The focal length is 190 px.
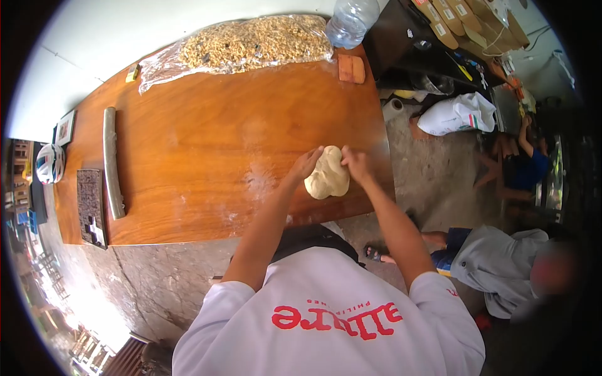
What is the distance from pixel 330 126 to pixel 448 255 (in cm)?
109.3

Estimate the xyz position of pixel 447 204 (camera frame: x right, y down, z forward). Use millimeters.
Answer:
(1562, 190, 1603)

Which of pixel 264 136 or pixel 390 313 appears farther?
pixel 264 136

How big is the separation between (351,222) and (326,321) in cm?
138.3

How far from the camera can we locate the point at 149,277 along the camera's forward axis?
1322 mm

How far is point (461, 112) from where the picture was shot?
3.219ft

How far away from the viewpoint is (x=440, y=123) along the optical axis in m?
1.25

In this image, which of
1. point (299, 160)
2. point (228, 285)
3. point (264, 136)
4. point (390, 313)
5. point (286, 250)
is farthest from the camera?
point (264, 136)

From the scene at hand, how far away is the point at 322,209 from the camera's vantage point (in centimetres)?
69.7

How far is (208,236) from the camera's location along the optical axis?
649 mm

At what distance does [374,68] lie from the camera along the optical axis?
0.90 metres

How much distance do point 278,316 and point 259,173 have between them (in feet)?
1.69

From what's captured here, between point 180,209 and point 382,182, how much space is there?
2.555 feet

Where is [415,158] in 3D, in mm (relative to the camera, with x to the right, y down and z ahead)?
(1076, -259, 1560)

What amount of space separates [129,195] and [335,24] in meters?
1.11

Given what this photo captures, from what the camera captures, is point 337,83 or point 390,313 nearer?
point 390,313

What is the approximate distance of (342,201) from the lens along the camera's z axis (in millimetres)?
707

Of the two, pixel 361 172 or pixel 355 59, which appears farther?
pixel 355 59

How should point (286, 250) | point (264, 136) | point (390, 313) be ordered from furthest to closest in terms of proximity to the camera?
1. point (264, 136)
2. point (286, 250)
3. point (390, 313)

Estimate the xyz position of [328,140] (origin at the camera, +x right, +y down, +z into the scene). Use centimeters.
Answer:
(9.9, -16.6, 67.4)

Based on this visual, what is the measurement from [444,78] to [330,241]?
1.41 meters

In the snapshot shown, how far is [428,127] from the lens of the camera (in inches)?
56.72

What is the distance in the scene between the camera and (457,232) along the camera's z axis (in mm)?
975
